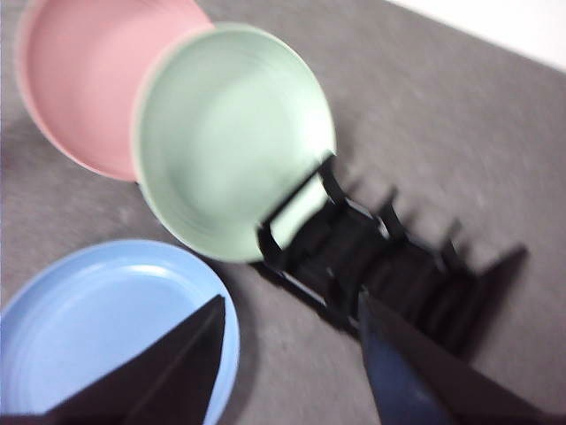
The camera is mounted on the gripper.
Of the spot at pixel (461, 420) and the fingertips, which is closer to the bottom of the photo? the spot at pixel (461, 420)
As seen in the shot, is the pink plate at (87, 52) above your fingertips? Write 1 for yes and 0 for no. 1
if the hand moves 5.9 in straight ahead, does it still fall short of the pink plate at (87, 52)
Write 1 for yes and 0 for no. 1
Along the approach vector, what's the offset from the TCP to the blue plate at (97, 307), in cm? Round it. 19
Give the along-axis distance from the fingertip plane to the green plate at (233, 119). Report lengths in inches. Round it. 10
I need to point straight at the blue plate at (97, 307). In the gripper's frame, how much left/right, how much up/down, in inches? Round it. 7 left, then 5 down
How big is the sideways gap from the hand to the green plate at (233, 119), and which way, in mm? 51 left
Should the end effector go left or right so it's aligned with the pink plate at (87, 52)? left
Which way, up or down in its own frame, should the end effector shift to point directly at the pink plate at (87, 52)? up
